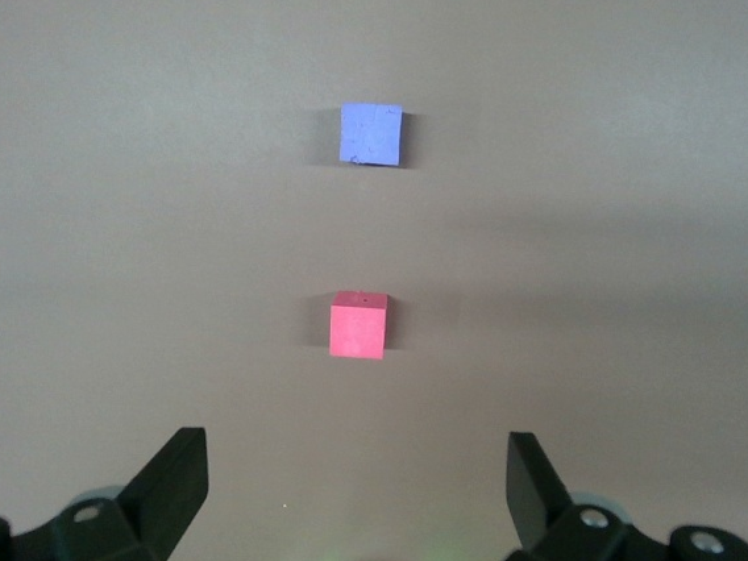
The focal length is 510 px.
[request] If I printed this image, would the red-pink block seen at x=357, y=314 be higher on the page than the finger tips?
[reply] Yes.
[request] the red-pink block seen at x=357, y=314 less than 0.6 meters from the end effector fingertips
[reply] yes
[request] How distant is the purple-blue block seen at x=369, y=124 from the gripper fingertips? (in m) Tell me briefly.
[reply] It's 0.410 meters.
